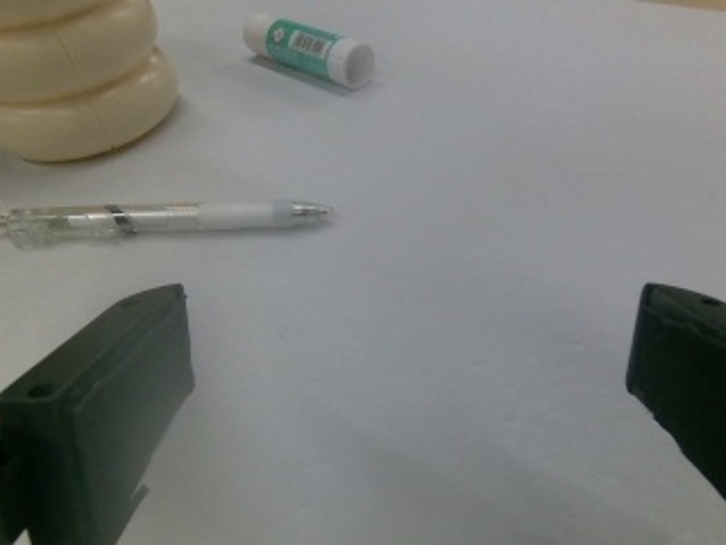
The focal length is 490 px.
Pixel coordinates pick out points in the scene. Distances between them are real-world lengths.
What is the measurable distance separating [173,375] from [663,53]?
0.319 metres

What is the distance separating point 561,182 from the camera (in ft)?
0.680

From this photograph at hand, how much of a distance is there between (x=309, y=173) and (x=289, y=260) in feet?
0.187

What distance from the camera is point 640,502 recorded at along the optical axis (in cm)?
11.8

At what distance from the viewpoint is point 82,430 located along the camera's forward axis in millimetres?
62

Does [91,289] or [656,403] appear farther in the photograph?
[91,289]

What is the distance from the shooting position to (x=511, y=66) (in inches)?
11.25

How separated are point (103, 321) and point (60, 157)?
210mm

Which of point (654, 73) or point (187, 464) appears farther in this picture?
point (654, 73)

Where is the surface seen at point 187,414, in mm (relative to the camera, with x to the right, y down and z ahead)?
(-52, 42, 145)

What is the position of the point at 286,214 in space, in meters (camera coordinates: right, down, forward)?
(-0.030, -0.023, 0.197)

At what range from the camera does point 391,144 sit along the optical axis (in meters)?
0.239

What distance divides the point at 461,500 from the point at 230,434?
65 mm

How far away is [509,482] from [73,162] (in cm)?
25.3

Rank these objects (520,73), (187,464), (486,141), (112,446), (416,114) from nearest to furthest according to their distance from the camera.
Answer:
(112,446) → (187,464) → (486,141) → (416,114) → (520,73)

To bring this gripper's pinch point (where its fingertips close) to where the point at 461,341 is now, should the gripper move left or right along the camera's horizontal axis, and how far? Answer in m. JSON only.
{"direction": "right", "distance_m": 0.022}

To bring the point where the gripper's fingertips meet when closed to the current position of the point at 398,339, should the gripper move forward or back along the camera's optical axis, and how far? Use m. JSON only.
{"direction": "forward", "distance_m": 0.045}

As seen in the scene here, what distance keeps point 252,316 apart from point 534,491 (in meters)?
0.101

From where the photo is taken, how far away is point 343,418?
5.52 inches

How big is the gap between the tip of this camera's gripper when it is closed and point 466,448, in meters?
0.048

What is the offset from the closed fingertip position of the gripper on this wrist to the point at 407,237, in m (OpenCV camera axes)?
(0.008, -0.020, 0.079)

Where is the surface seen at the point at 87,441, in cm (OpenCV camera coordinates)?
(-3.5, 2.2, 6.3)

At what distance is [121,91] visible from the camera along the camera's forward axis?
0.242m

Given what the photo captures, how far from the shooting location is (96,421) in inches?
2.54

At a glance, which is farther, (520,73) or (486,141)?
(520,73)

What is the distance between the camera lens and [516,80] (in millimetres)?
273

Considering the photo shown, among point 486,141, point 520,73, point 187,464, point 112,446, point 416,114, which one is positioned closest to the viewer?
point 112,446
